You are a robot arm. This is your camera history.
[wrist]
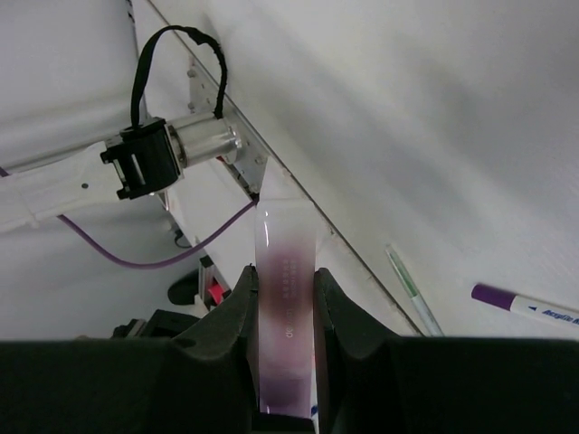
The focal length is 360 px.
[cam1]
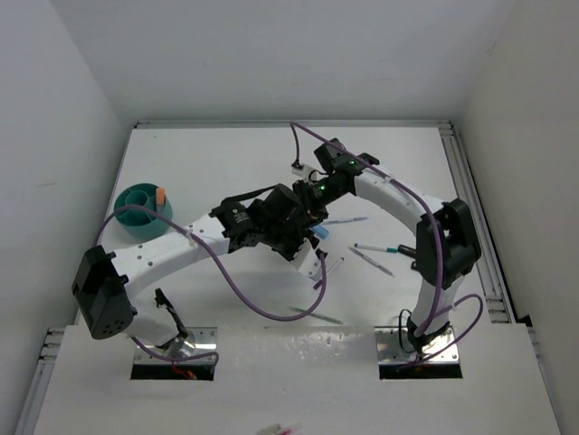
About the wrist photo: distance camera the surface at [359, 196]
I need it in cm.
35.1

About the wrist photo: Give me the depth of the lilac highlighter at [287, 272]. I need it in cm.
14.2

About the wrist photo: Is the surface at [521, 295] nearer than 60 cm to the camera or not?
yep

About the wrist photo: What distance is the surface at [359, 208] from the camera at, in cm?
35.7

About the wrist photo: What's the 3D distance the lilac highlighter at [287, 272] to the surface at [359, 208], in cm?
22.8

